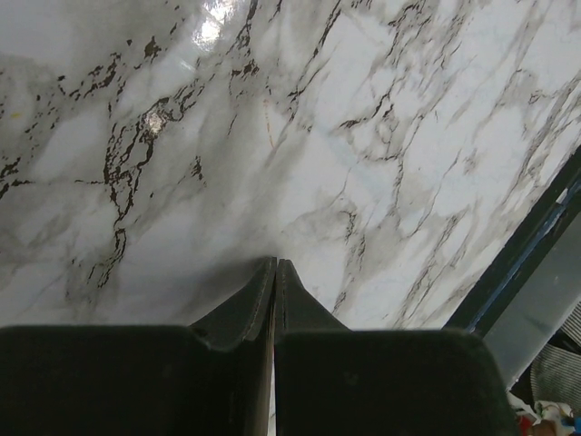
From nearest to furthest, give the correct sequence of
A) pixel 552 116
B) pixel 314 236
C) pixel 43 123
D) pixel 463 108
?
1. pixel 43 123
2. pixel 314 236
3. pixel 463 108
4. pixel 552 116

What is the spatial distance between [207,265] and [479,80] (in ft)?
0.525

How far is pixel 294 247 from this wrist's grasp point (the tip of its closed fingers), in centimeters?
1.3

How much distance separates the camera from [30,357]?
0.032 meters

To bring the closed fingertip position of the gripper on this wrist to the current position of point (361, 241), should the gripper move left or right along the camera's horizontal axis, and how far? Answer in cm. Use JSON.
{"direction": "right", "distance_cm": 4.2}

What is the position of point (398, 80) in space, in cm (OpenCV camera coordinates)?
(4.3, -5.8, 14.5)

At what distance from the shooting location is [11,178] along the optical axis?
86 millimetres

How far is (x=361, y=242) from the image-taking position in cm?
18.4

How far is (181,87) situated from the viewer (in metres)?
0.099

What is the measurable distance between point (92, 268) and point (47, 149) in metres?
0.038

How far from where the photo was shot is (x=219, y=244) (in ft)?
0.433

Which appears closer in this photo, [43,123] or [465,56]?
[43,123]

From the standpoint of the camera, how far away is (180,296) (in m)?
0.133

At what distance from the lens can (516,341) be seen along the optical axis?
538 millimetres

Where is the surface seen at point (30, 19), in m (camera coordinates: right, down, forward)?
(-0.056, -0.043, 0.075)

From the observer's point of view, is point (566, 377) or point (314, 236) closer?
point (314, 236)

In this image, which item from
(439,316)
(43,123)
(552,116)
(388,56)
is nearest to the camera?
(43,123)

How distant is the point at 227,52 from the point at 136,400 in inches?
3.78

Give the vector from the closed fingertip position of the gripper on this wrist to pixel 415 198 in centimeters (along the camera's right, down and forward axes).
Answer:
(7.3, -3.2, 4.5)

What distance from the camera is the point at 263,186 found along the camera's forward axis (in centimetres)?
13.1

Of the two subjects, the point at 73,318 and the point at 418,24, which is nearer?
the point at 73,318

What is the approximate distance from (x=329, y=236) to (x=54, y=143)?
11.3cm

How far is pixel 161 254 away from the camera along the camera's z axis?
0.120 metres

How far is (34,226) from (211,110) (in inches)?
2.28

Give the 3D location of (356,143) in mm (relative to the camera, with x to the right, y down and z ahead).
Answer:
(26, -33, 148)

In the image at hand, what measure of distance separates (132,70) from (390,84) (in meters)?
0.098

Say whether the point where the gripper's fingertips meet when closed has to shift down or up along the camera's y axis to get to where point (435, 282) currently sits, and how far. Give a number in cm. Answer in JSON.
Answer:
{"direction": "down", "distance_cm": 2.6}
